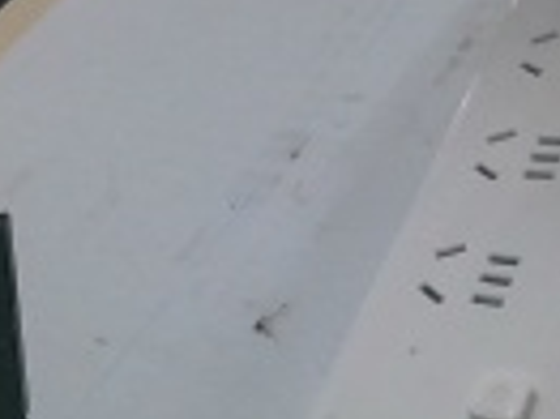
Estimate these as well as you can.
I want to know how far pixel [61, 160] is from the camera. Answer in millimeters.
That's 386 millimeters.
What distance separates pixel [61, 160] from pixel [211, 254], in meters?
Around 0.105 meters.
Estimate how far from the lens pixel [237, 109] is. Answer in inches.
About 14.4 inches.
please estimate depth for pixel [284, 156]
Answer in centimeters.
The camera is 33.6 centimeters from pixel [284, 156].
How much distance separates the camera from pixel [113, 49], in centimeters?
I'd estimate 43.5 centimeters.
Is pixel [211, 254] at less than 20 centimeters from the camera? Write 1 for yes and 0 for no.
0
